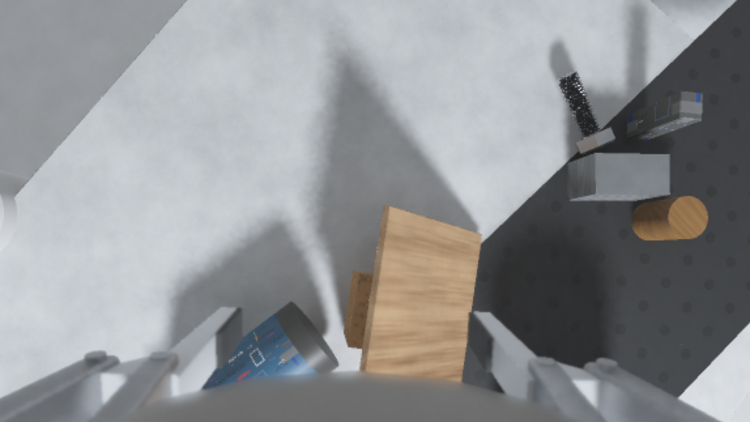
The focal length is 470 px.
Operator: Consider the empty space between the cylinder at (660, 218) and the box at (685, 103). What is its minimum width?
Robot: 0.061 metres
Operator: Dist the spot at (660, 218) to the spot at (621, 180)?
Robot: 0.053 metres
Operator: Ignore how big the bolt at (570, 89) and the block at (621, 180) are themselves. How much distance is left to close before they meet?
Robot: 0.005 metres
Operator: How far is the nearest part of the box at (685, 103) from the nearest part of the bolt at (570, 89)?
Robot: 0.024 metres
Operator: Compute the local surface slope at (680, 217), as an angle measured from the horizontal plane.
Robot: 0 degrees
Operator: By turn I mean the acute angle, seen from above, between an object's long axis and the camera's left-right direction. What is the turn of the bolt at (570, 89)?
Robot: 66 degrees
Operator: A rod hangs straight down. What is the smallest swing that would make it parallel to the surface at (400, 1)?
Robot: 90 degrees
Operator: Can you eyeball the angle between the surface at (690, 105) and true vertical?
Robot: 90 degrees
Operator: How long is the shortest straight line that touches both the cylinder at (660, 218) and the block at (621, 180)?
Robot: 0.006 metres
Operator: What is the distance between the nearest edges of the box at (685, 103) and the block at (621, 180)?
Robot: 0.024 metres
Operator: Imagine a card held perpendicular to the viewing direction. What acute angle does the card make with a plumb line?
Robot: 81 degrees
